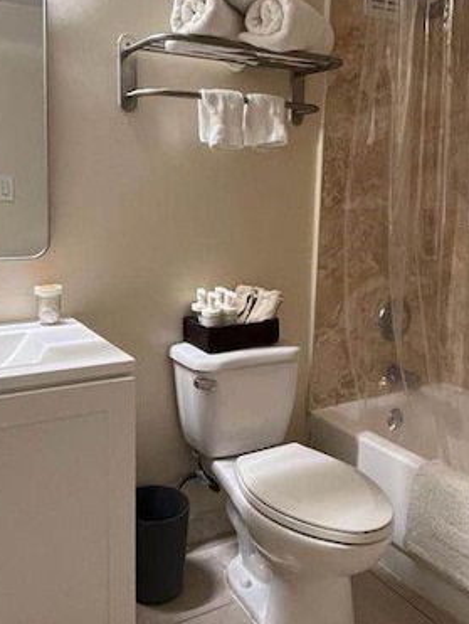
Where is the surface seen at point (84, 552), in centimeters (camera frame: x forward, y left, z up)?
(127, 34, -54)

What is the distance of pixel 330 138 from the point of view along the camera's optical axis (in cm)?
199

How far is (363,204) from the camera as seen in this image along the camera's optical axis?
82.3 inches

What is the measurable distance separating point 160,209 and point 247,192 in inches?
13.1

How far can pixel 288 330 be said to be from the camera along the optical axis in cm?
210

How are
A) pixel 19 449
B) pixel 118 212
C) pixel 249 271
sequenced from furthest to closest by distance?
pixel 249 271 → pixel 118 212 → pixel 19 449

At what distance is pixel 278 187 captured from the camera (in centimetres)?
196

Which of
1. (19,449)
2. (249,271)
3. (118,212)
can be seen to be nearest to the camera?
(19,449)

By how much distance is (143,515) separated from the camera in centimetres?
179

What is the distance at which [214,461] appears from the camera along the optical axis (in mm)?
1768

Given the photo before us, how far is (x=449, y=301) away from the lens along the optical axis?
1996 mm

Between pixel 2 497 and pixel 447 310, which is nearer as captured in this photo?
pixel 2 497

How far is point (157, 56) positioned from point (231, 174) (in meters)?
0.44

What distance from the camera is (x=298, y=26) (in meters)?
1.54

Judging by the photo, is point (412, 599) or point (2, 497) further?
point (412, 599)

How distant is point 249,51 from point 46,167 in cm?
68

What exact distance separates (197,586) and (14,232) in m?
1.24

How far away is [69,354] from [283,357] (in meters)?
0.74

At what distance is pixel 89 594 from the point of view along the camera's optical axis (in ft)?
4.26

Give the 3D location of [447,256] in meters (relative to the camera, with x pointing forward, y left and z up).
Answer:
(1.94, -0.71, 0.20)

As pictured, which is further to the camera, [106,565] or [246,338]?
[246,338]

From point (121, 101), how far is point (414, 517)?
5.01 ft

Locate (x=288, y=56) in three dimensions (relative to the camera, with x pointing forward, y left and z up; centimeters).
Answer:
(167, -16, 78)
